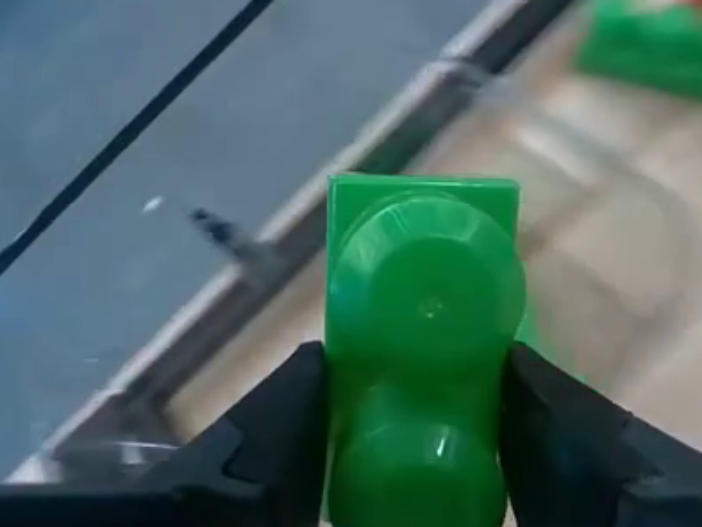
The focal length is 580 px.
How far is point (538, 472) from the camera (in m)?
0.080
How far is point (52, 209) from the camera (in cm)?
175.9
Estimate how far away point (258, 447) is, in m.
0.065
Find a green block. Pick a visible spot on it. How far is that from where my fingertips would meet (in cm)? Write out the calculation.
Where the fingertips would meet: pixel (412, 374), depth ≈ 11.0 cm
Green block: pixel (422, 376), depth ≈ 8.7 cm
Forward = object depth - fingertip depth = 8.7 - 11.0 = -2.3 cm
Right of the fingertips ≈ -0.1 cm
Down from the fingertips ≈ -0.4 cm
Distance = √(forward² + right² + down²) = √((-2.3)² + (-0.1)² + (-0.4)²) = 2.3 cm
